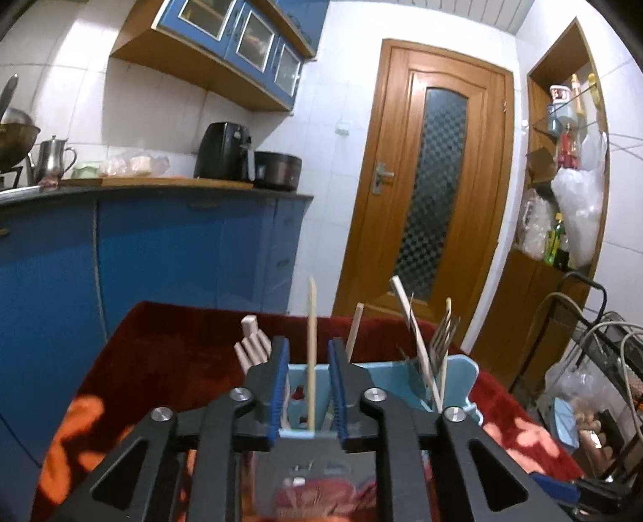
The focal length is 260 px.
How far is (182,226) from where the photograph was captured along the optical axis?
2.141 feet

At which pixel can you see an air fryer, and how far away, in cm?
(226,150), 99.9 cm

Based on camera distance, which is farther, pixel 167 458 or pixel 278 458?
pixel 278 458

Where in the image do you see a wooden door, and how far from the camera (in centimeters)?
(435, 190), 132.9 centimeters

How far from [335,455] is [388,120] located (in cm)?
155.6

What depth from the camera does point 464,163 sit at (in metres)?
1.238

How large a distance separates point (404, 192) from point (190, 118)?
3.965 ft

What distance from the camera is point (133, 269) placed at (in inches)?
20.13

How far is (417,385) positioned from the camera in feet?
0.577

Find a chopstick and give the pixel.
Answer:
[312, 317]

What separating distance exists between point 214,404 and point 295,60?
5.698 feet

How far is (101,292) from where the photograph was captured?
0.426 metres

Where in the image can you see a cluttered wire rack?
(590, 367)

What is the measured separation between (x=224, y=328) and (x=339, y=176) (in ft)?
4.176

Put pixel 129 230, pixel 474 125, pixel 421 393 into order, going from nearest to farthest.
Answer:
pixel 421 393 < pixel 129 230 < pixel 474 125

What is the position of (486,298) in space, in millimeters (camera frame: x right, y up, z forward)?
(970, -203, 1301)

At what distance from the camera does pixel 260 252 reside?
3.764 ft

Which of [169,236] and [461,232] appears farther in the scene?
[461,232]

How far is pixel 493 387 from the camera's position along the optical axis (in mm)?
305

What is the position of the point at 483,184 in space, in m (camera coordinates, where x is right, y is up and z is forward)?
(0.914, 0.446, 1.225)

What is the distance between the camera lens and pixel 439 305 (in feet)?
4.680

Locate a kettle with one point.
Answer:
(55,161)
